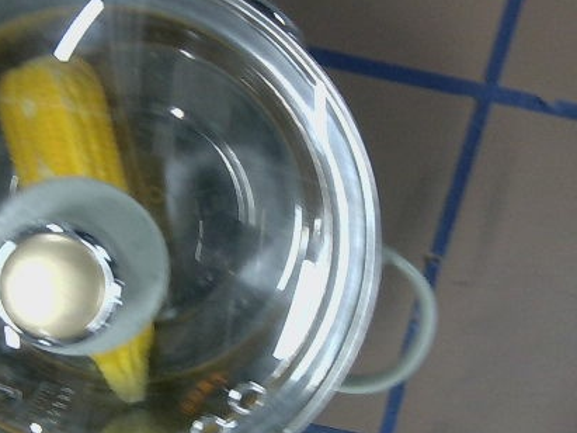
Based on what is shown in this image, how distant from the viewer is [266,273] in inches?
13.72

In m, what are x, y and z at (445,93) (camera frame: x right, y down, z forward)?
(0.095, -0.074, 0.409)

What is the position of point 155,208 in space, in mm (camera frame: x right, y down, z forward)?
(-75, -4, 364)

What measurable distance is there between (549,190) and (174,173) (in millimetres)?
234

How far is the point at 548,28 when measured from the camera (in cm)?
40.7

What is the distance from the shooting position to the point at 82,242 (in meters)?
0.214

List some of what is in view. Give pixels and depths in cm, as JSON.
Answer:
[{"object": "lid", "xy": [254, 198], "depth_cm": 35.6}]

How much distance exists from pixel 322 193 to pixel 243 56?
0.068 meters

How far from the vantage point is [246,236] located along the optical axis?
36.4 centimetres

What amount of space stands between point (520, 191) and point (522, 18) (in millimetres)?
103

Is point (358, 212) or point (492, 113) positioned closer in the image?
point (358, 212)

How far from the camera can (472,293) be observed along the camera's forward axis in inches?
16.90

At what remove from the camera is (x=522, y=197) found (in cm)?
42.2

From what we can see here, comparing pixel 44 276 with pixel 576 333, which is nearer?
pixel 44 276

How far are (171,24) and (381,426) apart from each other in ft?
0.966

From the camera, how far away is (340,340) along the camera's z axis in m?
0.292

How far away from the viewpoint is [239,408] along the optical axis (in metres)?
0.298
